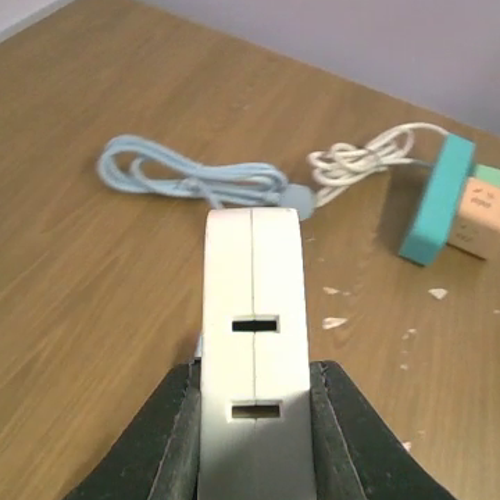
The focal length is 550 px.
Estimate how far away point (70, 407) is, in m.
0.377
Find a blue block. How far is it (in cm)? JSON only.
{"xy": [424, 243], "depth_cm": 52.2}
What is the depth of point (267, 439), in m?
0.077
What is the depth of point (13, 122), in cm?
57.6
